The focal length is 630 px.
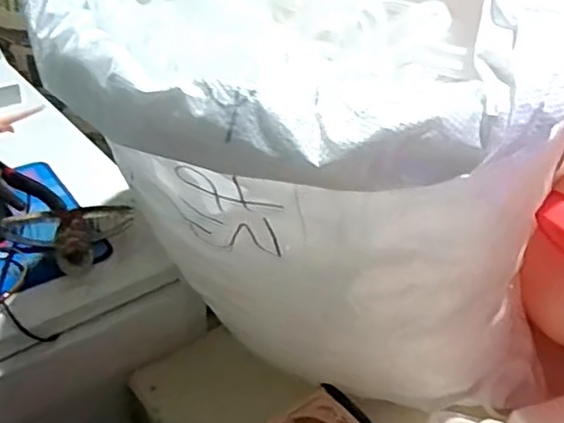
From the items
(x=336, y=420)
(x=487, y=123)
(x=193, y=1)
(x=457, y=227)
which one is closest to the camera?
(x=487, y=123)

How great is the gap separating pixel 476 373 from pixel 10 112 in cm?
64.6

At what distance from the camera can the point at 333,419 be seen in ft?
1.94

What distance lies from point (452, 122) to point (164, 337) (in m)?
0.44

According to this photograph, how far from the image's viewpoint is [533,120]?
1.056 ft

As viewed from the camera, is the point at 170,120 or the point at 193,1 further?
the point at 193,1

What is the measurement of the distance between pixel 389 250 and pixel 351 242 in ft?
0.09

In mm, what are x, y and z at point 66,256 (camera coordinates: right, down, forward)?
(-202, 42, 585)

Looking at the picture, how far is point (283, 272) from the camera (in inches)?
17.65

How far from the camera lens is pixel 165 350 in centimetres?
66.3

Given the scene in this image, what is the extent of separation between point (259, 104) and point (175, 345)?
1.370ft

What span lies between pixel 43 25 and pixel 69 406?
1.234 ft

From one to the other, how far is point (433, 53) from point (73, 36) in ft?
0.73

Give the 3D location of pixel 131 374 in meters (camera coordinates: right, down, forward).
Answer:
(-0.155, 0.167, 0.644)

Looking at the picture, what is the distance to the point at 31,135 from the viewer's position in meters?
0.81

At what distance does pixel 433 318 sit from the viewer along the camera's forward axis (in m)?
0.49

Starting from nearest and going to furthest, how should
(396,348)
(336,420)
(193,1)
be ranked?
(193,1) < (396,348) < (336,420)

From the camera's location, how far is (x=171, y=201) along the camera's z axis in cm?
43.3

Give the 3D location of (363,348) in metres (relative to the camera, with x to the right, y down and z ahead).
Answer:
(0.067, 0.112, 0.517)

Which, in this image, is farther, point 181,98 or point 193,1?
point 193,1

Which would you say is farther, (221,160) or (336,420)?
(336,420)

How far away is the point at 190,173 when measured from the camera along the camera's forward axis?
38.8cm

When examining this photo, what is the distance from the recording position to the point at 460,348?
1.836ft
